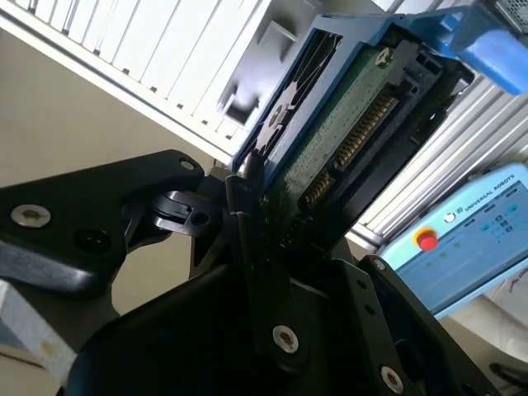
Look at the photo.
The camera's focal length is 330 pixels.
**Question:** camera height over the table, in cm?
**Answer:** 45.4 cm.

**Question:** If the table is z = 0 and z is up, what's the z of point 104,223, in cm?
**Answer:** 39.4 cm.

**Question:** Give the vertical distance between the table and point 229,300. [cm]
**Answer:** 39.8 cm.

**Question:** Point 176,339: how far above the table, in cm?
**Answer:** 41.4 cm.

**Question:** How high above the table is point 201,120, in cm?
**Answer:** 0.0 cm.

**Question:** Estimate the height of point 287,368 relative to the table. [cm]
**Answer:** 41.8 cm.

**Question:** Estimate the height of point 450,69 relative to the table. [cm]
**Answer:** 36.1 cm.

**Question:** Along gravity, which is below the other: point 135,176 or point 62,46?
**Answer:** Point 62,46.

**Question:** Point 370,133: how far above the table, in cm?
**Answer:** 36.0 cm.

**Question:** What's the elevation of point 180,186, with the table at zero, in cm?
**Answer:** 36.2 cm.

